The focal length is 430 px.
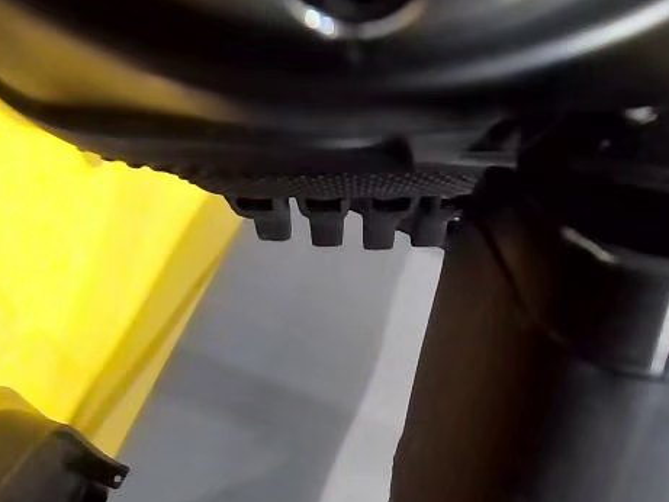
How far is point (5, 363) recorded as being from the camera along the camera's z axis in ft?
0.759

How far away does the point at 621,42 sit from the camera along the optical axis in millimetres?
45

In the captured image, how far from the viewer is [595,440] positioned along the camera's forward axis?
0.144ft

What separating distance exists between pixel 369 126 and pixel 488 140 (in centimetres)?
1.7

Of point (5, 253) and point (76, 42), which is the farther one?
point (5, 253)

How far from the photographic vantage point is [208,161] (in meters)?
0.067

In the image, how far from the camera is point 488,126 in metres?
0.053

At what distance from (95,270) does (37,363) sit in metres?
0.065

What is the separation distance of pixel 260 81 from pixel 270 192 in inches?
1.50

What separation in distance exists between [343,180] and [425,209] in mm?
42

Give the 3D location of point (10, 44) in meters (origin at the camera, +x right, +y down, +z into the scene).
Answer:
(-0.035, -0.022, 0.050)

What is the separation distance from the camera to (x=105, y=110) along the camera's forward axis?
56 millimetres

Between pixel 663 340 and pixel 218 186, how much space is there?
0.071 m

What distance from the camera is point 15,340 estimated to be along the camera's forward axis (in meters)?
0.234

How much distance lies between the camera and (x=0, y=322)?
0.711ft

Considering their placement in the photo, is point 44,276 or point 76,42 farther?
point 44,276

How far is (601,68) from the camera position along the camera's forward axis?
0.154 feet

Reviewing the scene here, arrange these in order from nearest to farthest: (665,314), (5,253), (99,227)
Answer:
(665,314), (5,253), (99,227)

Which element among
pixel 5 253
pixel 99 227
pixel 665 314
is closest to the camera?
pixel 665 314

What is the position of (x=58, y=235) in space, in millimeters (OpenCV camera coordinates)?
(-147, -8, 241)

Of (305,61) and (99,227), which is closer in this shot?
(305,61)

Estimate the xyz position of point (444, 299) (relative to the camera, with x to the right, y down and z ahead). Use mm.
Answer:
(18, 8, 70)
